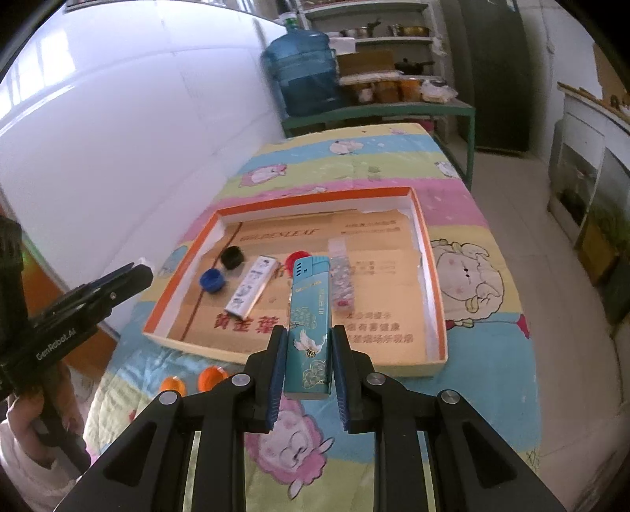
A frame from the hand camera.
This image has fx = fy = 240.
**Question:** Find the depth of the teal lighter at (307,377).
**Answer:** 10.5cm

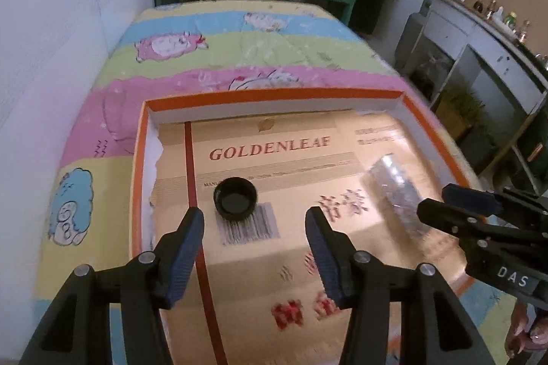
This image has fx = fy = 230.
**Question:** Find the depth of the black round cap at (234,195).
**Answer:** 16.3cm

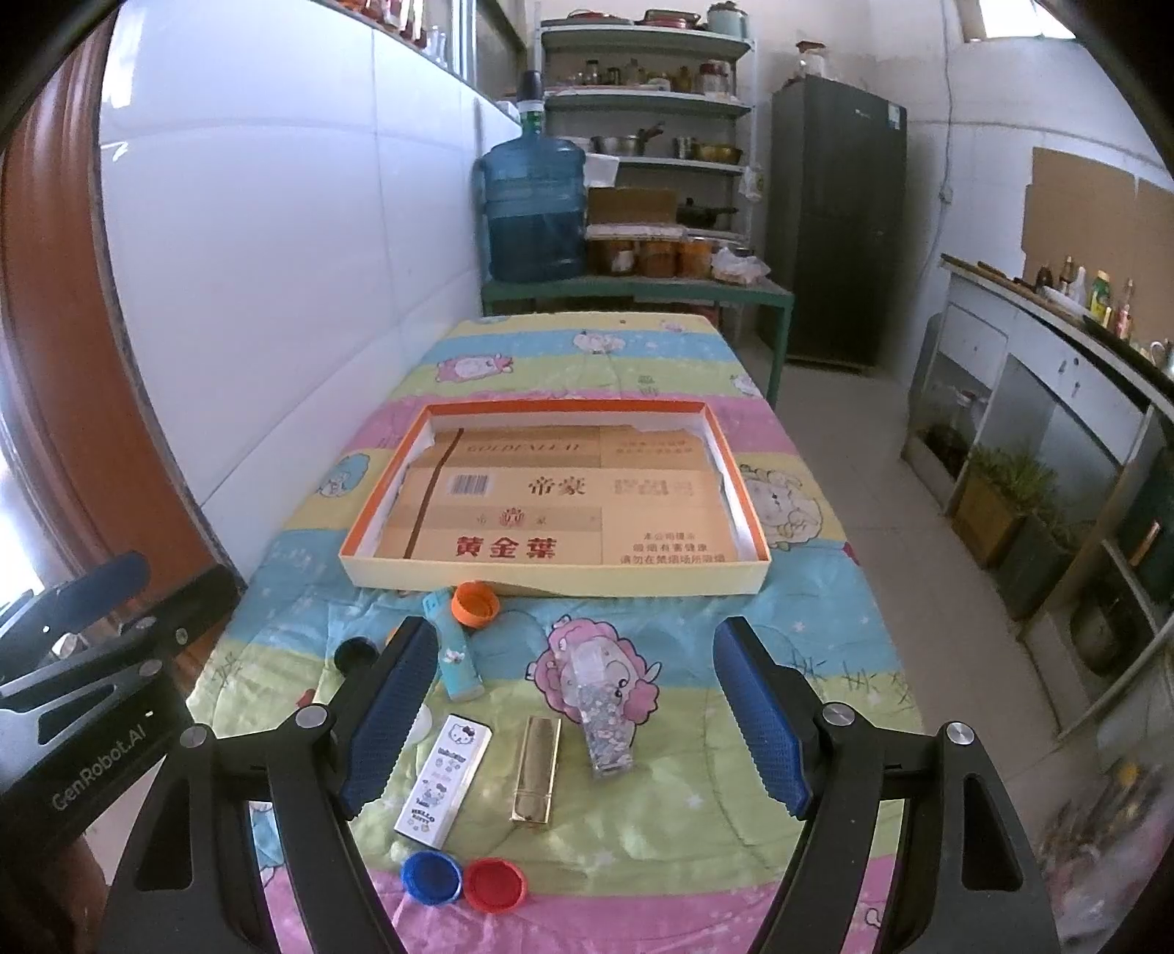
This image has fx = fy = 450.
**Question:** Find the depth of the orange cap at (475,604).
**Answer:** 28.2cm

